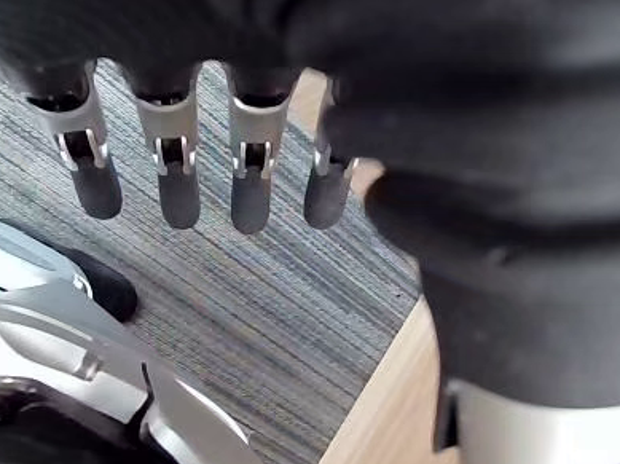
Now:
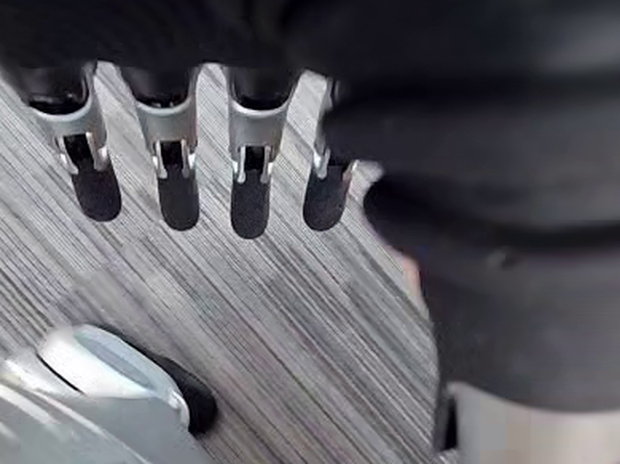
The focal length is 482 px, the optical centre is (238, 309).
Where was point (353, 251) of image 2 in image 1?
hidden
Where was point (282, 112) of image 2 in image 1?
on the gripper
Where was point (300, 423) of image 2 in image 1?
[223, 282]
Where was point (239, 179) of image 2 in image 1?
on the gripper
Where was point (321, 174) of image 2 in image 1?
on the gripper
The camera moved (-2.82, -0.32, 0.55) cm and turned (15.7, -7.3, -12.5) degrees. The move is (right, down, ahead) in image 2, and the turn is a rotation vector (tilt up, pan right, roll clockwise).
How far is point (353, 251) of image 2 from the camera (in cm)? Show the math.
In image 1: hidden, so can't triangulate
Estimated depth ≈ 65.6 cm
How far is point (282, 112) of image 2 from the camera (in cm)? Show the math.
In image 1: it moves with the camera, so can't triangulate
Estimated depth ≈ 15.0 cm
